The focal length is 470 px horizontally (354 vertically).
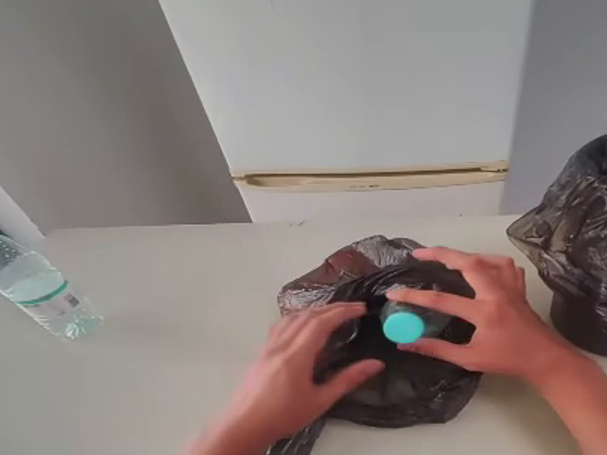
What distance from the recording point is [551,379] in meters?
0.313

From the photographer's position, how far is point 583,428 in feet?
0.954

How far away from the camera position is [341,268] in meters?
0.583

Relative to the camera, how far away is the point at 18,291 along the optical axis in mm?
604

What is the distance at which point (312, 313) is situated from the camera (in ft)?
1.188

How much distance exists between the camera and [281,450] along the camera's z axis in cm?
37.0

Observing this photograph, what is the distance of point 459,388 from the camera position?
375 mm

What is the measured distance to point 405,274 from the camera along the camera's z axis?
454 millimetres

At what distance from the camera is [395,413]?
0.372m
